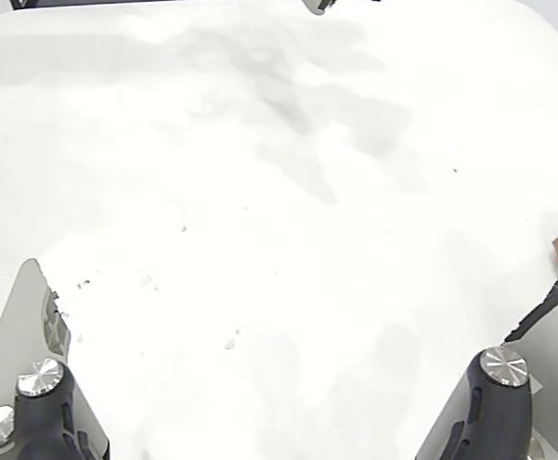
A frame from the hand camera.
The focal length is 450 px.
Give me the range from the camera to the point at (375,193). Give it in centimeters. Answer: roughly 29.9 cm
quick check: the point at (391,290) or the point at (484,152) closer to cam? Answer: the point at (391,290)
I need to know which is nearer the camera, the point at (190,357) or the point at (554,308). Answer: the point at (554,308)
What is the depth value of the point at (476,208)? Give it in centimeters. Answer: roughly 29.4 cm
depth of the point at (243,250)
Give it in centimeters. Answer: roughly 26.7 cm
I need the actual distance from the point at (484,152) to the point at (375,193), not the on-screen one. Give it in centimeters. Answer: roughly 10.1 cm
